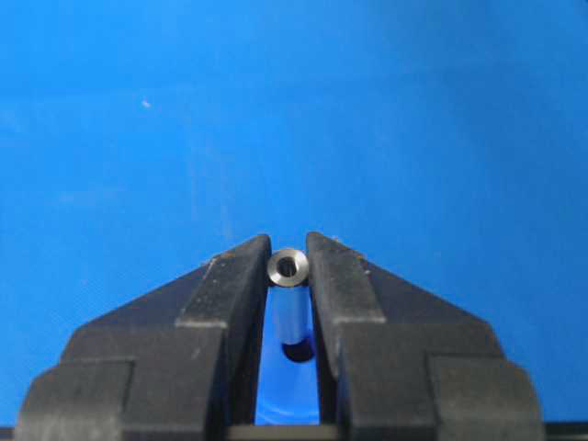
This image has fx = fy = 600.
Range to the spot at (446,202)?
11.7 in
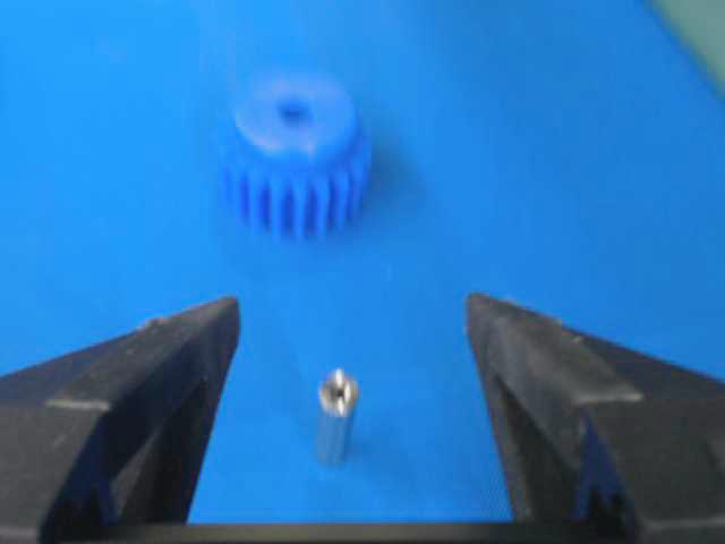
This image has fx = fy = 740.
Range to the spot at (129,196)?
12.4 in
